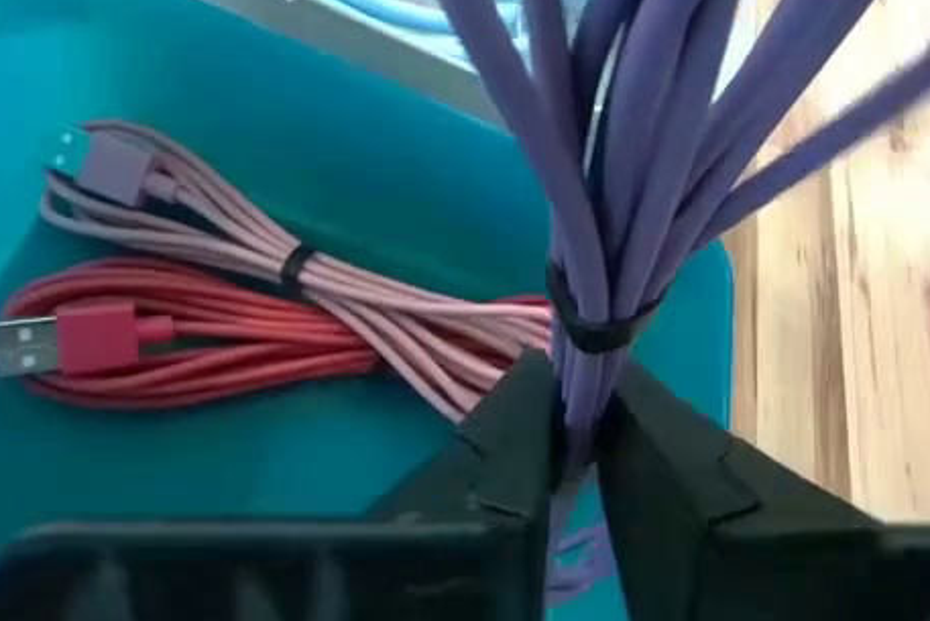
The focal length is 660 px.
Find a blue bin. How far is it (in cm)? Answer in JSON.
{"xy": [45, 41], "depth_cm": 15.3}
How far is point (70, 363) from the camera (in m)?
0.15
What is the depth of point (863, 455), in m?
0.27
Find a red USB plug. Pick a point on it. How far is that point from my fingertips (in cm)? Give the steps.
Where the fingertips would meet: at (579, 396), depth ≈ 11.0 cm
Red USB plug: at (80, 343), depth ≈ 15.2 cm
Forward = object depth - fingertip depth = 15.2 - 11.0 = 4.2 cm
Right of the fingertips ≈ -11.2 cm
Down from the fingertips ≈ -0.5 cm
Distance = √(forward² + right² + down²) = √(4.2² + (-11.2)² + (-0.5)²) = 12.0 cm
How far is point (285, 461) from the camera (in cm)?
18.0
